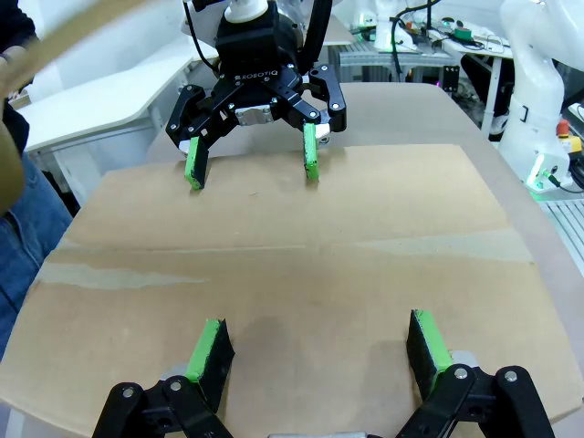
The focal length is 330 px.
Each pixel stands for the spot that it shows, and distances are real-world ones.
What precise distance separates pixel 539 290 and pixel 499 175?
0.32m

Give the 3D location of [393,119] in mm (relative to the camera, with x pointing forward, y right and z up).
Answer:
(538, 177, 180)

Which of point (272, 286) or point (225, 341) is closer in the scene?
point (225, 341)

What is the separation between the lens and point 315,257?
19.4 cm

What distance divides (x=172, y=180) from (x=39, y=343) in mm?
174

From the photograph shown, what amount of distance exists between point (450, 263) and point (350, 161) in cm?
12.4

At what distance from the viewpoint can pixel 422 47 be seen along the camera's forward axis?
4.618 feet

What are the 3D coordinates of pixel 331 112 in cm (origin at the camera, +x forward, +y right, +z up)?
(25.4, 3.2, 8.9)

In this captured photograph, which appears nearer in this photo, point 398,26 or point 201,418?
point 201,418

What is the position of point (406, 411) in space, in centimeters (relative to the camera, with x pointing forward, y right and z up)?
(11.6, 4.7, -7.7)

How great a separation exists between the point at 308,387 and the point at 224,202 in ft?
0.50

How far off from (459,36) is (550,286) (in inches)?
61.41

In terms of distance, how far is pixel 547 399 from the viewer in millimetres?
102

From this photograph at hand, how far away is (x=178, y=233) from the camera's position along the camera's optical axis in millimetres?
222

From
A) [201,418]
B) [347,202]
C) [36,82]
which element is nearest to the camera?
[201,418]

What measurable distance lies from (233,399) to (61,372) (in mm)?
97

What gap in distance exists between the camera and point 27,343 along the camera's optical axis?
144mm

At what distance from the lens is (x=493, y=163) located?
0.43m

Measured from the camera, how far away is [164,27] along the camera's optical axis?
2156 millimetres

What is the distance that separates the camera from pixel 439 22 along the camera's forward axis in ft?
5.54

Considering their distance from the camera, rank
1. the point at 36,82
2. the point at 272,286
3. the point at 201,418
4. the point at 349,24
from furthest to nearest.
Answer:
the point at 349,24 → the point at 36,82 → the point at 272,286 → the point at 201,418

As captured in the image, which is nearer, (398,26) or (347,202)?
(347,202)

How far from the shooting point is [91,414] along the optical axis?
0.391 feet
